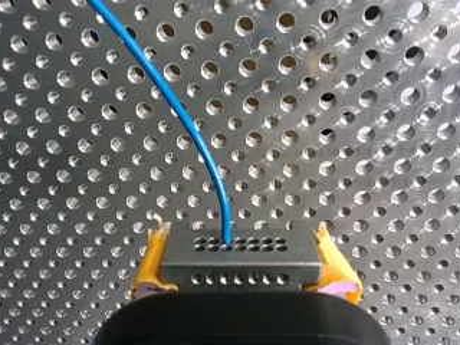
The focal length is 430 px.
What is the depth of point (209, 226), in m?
0.277
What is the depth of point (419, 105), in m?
0.221
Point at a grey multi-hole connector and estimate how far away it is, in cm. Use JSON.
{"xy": [270, 259], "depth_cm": 11.2}
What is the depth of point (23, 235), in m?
0.300
